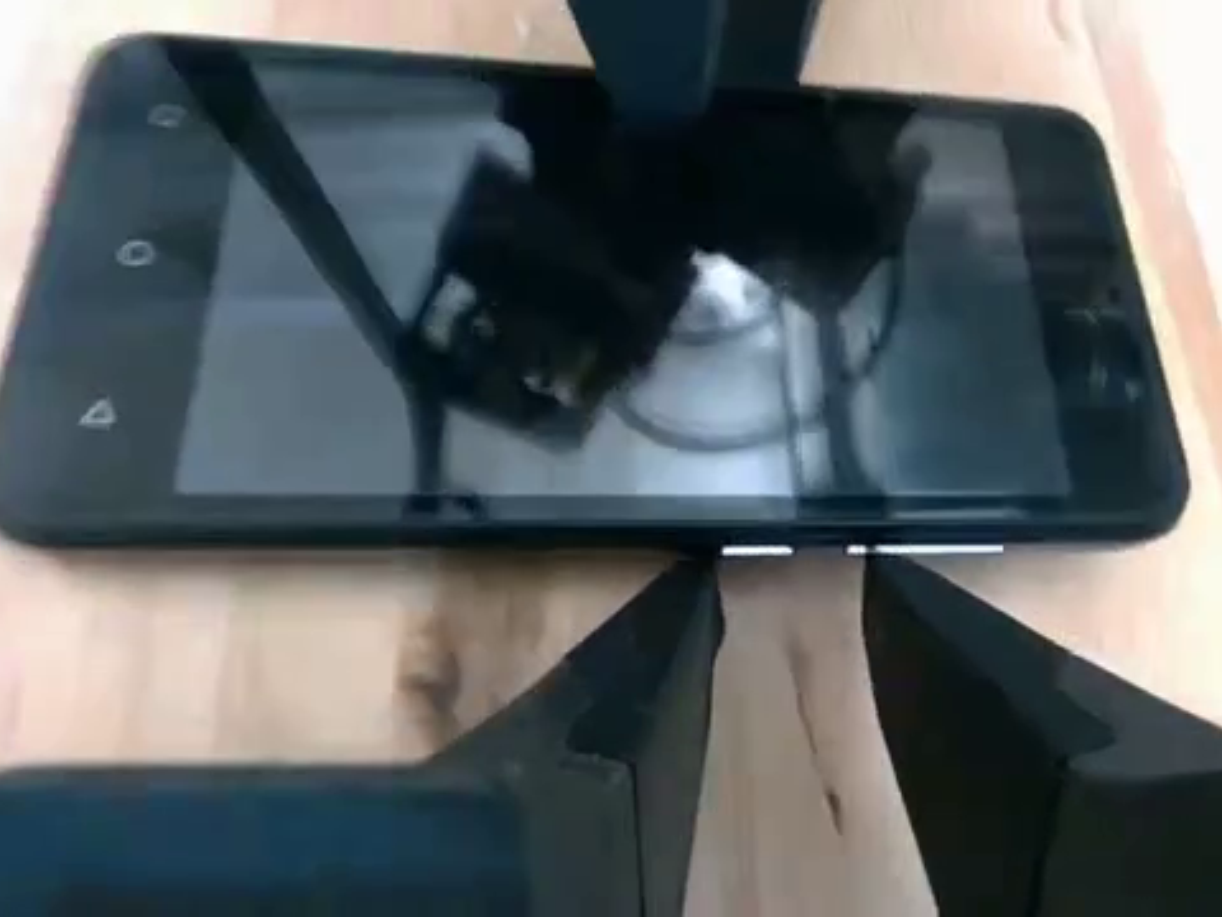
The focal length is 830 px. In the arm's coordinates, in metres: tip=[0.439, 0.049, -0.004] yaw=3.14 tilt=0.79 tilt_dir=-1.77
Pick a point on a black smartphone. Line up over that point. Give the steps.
Black smartphone: pixel (439, 309)
Spot straight below the gripper: (779, 612)
Gap right in the picture ≈ -0.049 m
Gap up in the picture ≈ 0.036 m
Picture right, in the arm's axes = (cos(yaw), sin(yaw)) = (cos(3.14), sin(3.14)) = (-1.000, 0.002)
Picture up, in the arm's axes = (-sin(yaw), cos(yaw)) = (-0.002, -1.000)
Move = gap right × picture right + gap up × picture up = -0.049 × (-1.000, 0.002) + 0.036 × (-0.002, -1.000) = (0.049, -0.036) m
Goal = tip + move = (0.439, 0.049) + (0.049, -0.036) = (0.488, 0.013) m
Length of the move = √(0.049² + (-0.036)²) = 0.061 m
Lined up before the move (within 0.02 m)? 0.061 ≥ 0.02, so no
